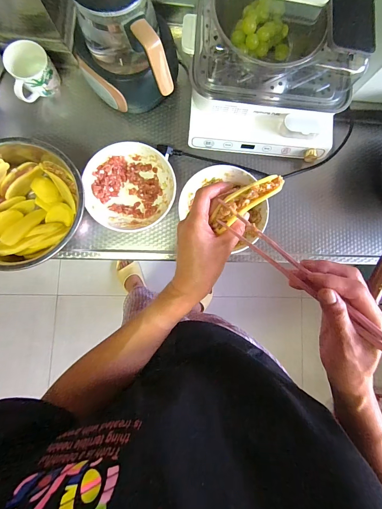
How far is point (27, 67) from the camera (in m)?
0.530
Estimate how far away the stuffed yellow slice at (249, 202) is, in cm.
33.5
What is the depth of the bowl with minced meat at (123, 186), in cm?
57.2
